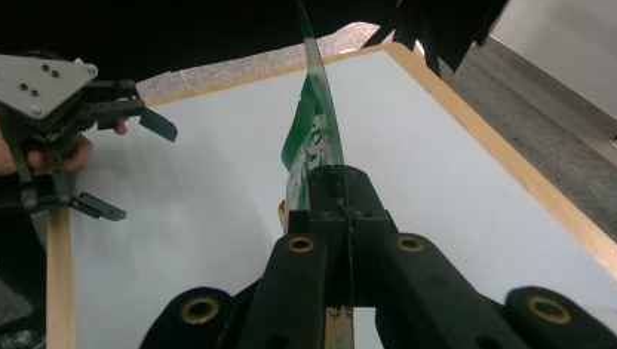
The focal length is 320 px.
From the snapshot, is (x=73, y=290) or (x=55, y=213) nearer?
(x=73, y=290)

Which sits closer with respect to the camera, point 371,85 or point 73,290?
point 73,290

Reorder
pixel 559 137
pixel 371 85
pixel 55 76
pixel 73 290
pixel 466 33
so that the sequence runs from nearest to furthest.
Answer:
pixel 55 76
pixel 73 290
pixel 371 85
pixel 466 33
pixel 559 137

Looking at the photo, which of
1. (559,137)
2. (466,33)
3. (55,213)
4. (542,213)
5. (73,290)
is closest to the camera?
(73,290)

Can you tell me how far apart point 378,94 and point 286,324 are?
469mm

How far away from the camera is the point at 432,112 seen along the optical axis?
46.7cm

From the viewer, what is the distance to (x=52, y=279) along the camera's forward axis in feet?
1.02

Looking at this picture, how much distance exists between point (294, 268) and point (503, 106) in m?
1.64

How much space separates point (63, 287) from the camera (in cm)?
30.7

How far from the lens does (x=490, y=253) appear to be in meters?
0.35

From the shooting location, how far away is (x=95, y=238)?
0.34m

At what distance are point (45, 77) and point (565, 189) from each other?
1.49 m

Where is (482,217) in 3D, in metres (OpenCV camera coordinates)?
(0.201, 0.050, 0.372)

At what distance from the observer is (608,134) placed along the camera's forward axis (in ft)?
4.39

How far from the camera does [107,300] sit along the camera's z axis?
0.30m

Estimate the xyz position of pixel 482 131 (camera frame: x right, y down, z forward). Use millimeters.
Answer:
(255, -63, 472)

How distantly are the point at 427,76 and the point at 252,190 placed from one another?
36.2cm

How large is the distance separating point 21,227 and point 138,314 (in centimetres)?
19.3

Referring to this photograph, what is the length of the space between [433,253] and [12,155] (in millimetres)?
320

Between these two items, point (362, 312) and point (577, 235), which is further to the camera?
point (577, 235)

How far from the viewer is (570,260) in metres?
0.35

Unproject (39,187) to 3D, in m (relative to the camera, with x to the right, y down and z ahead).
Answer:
(-0.223, 0.011, 0.264)

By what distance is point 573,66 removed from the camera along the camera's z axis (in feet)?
4.46
